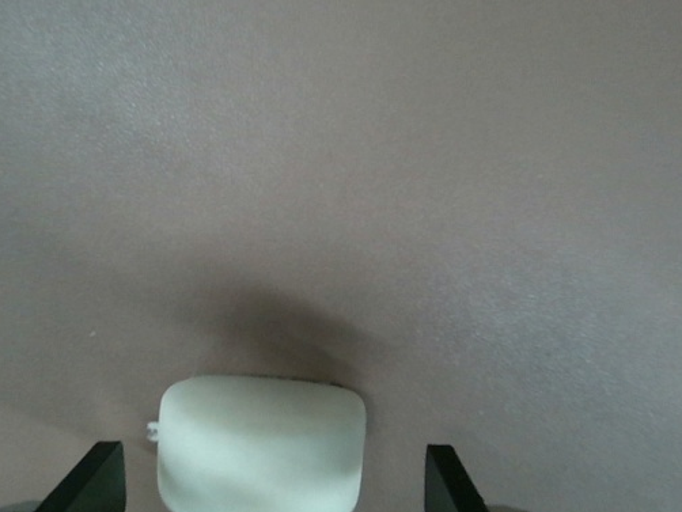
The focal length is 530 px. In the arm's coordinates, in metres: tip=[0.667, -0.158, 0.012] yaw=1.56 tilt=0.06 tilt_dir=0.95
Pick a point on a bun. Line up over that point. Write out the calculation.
Bun: pixel (261, 458)
Going straight down, the gripper lands at: (274, 476)
Offset right in the picture ≈ -0.002 m
Offset up in the picture ≈ 0.015 m
Picture right, in the arm's axes = (cos(yaw), sin(yaw)) = (cos(1.56), sin(1.56)) = (0.011, 1.000)
Picture up, in the arm's axes = (-sin(yaw), cos(yaw)) = (-1.000, 0.011)
Move = offset right × picture right + offset up × picture up = -0.002 × (0.011, 1.000) + 0.015 × (-1.000, 0.011) = (-0.015, -0.002) m
Goal = tip + move = (0.667, -0.158) + (-0.015, -0.002) = (0.652, -0.160) m
Length of the move = √((-0.015)² + (-0.002)²) = 0.015 m
Lined up already (within 0.02 m)? 0.015 < 0.02, so yes
